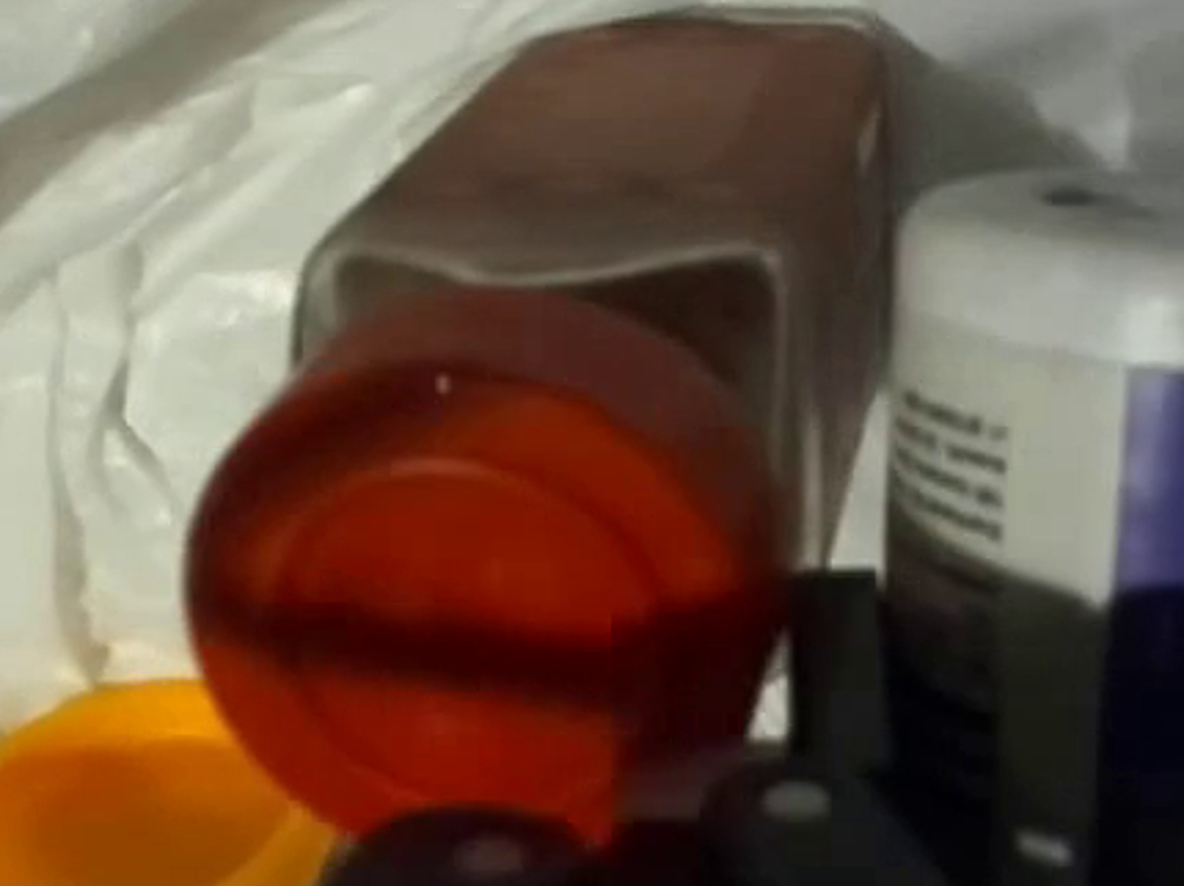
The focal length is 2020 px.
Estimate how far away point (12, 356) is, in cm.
26.1
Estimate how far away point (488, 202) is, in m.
0.171
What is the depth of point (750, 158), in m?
0.183
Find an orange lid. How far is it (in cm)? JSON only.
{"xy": [488, 601], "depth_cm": 14.6}
